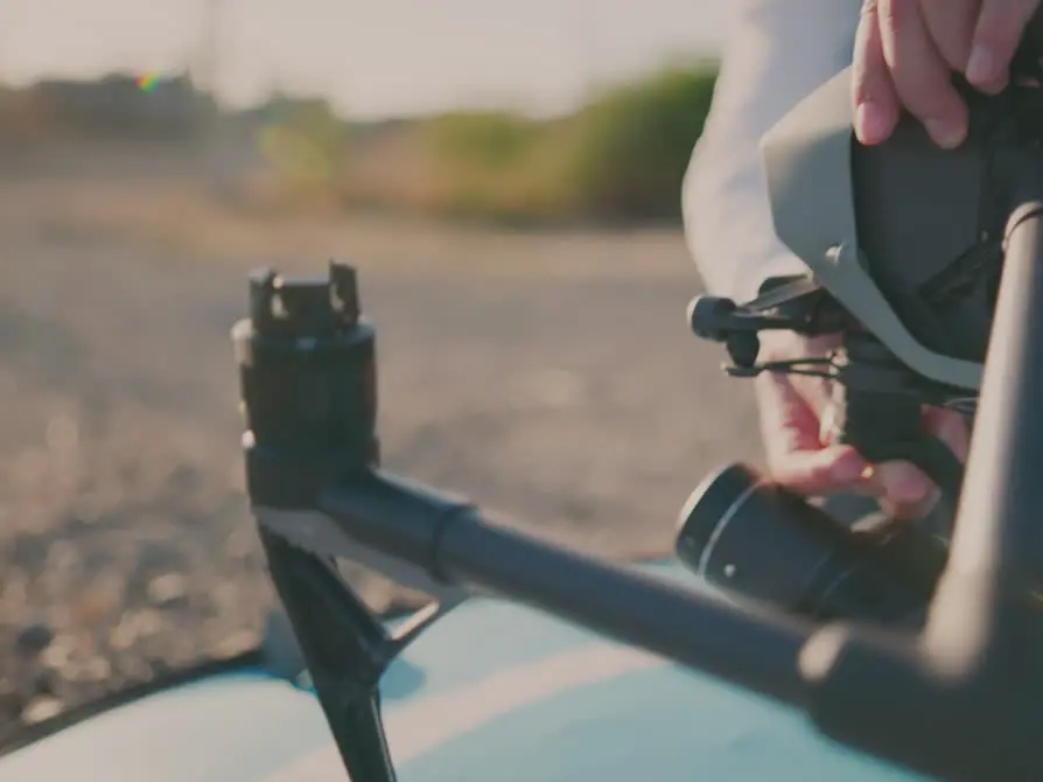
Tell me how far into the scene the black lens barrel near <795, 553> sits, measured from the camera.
About 90.2 cm.
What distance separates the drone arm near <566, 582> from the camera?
About 77.3 cm.
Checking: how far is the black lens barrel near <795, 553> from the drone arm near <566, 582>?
About 15.5 cm.
